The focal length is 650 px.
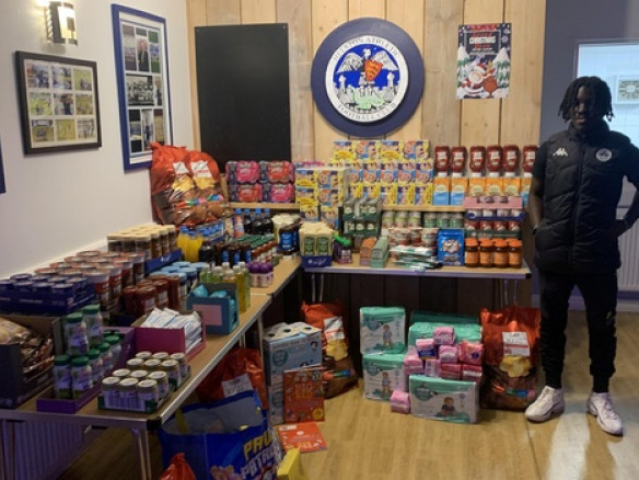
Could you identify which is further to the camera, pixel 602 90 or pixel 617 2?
pixel 617 2

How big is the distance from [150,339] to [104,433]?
1269 millimetres

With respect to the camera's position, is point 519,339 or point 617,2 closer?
point 519,339

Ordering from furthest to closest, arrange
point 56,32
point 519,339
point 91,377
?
point 519,339 → point 56,32 → point 91,377

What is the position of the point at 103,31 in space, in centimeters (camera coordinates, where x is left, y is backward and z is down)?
(107, -321, -103)

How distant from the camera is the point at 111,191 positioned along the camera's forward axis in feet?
10.9

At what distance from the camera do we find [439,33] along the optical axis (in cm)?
395

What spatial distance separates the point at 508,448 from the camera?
123 inches

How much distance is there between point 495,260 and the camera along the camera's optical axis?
359 centimetres

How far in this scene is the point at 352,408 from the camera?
3570 mm

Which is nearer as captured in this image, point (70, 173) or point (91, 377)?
point (91, 377)

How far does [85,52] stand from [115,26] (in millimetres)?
309

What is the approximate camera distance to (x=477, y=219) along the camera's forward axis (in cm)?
369

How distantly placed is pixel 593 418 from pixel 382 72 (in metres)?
2.31

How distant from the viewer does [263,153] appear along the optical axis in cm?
427

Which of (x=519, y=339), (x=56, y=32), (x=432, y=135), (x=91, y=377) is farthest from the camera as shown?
(x=432, y=135)

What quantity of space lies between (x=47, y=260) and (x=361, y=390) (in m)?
1.90

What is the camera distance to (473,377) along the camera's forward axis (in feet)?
11.1

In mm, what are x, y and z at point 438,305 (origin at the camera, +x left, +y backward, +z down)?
(-780, -4259, 428)

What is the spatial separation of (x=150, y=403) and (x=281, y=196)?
2322 mm

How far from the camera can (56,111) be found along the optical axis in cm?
284

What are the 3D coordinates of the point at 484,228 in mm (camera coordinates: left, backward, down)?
(-934, -3677, -65)

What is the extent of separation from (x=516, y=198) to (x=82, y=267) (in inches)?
94.3
